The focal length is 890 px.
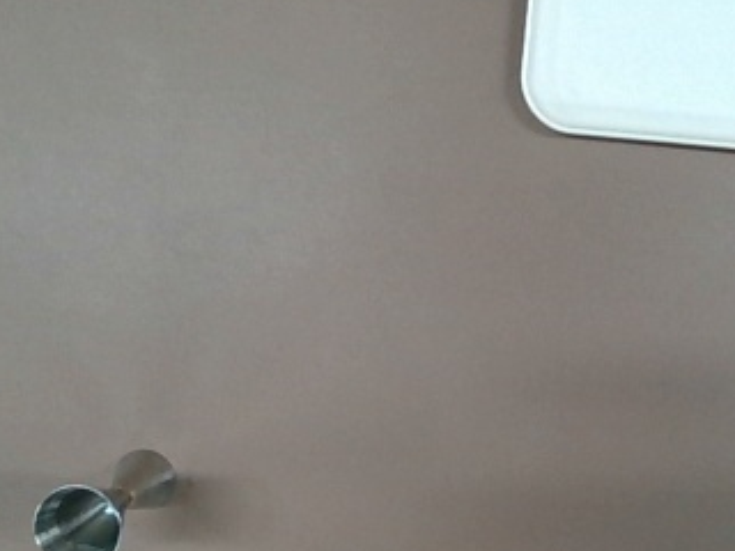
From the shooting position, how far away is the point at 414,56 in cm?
57.7

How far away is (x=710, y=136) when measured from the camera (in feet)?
1.844

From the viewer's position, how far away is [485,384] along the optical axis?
0.572 metres

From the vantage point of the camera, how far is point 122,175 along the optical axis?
23.10 inches

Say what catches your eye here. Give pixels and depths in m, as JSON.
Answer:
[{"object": "small metal jigger", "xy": [95, 515], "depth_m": 0.486}]

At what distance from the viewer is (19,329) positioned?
0.590 meters

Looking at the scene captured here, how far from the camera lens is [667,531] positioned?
56.5 cm

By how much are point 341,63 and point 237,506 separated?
0.959 feet

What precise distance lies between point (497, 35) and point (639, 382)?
238mm

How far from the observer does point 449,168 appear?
1.886 feet

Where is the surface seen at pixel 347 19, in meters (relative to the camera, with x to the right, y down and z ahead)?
(-0.011, -0.157, 0.579)

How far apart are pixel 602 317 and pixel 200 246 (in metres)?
0.262

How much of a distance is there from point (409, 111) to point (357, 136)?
0.121 ft

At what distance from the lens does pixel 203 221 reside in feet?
1.915

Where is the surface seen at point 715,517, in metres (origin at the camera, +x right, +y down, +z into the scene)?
(0.231, 0.160, 0.563)
